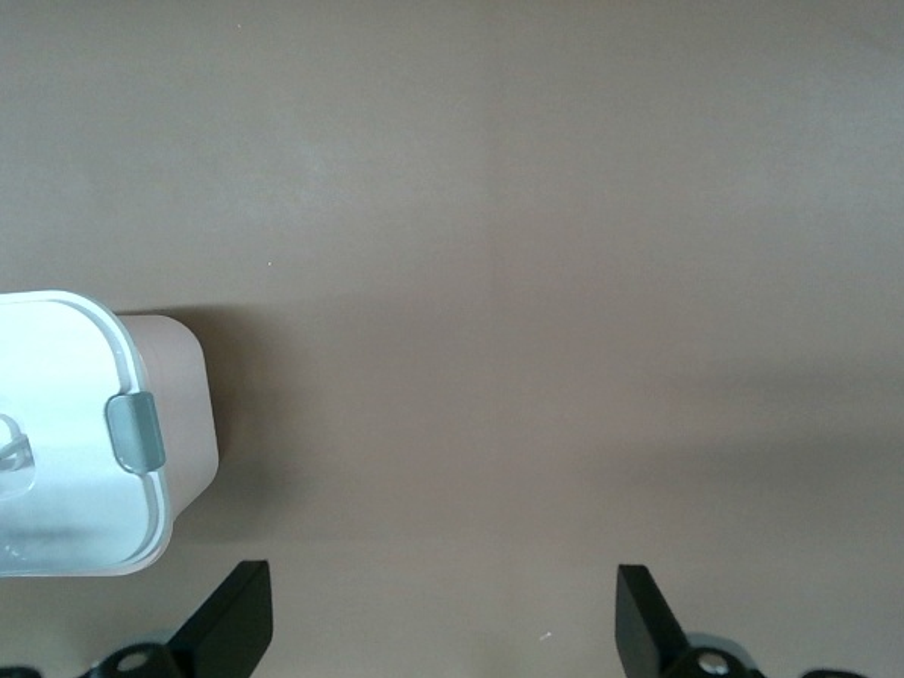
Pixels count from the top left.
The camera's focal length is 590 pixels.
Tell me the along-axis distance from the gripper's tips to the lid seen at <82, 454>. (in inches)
11.9 inches from the fingertips.
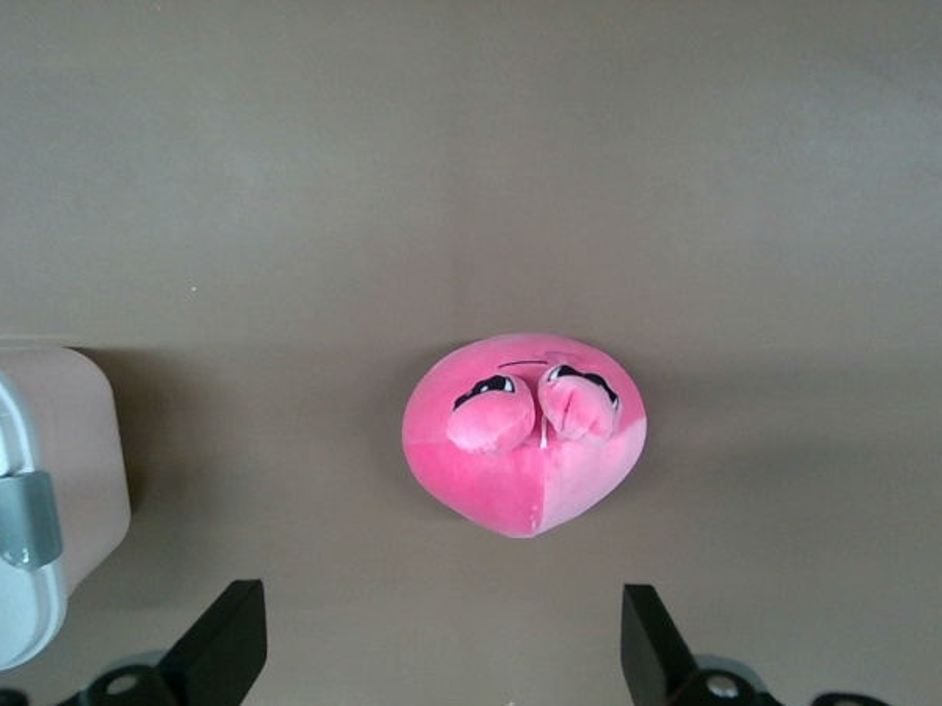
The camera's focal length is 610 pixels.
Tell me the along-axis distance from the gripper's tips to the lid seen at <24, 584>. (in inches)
9.2 inches from the fingertips.
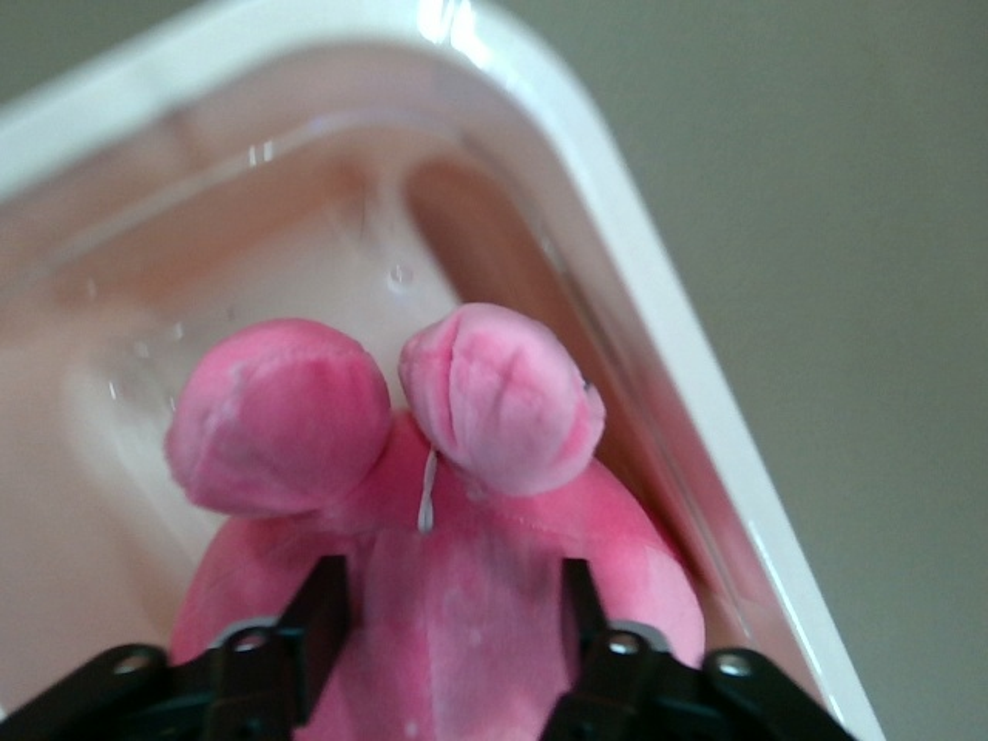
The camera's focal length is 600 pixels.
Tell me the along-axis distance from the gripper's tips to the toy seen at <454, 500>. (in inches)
0.2 inches from the fingertips.
